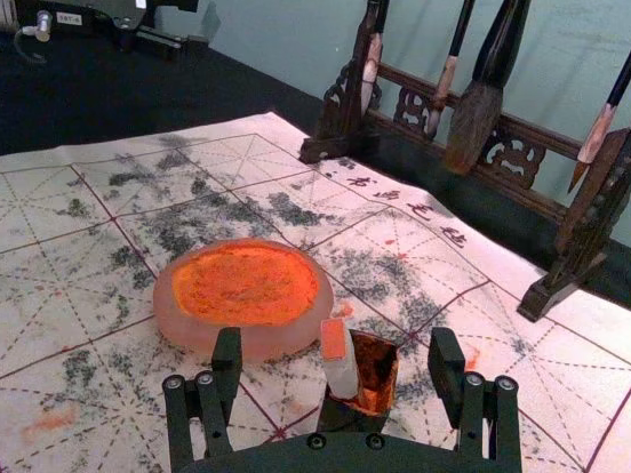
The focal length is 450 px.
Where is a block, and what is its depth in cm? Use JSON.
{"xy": [338, 361], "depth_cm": 14.4}
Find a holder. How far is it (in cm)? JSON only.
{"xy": [380, 373], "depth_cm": 21.2}
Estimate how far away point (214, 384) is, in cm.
13.6
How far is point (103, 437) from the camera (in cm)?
19.3
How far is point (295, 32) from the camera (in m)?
0.662
